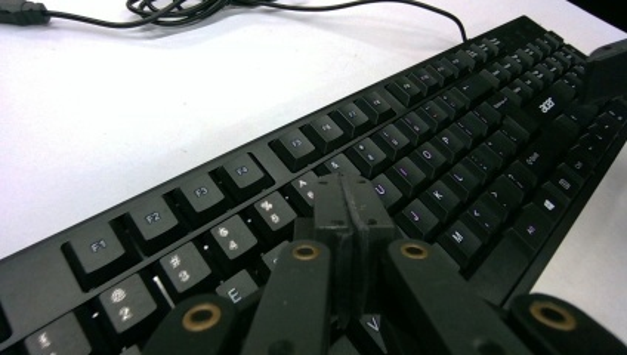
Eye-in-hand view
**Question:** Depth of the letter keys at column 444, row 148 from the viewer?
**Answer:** 6.7 inches.

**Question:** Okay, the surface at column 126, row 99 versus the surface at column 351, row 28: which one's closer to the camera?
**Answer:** The surface at column 126, row 99.

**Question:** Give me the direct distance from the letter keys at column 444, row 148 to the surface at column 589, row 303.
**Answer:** 4.2 inches.

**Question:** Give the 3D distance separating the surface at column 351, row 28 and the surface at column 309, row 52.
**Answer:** 2.1 inches.

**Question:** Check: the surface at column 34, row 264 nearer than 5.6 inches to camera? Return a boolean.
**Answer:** True

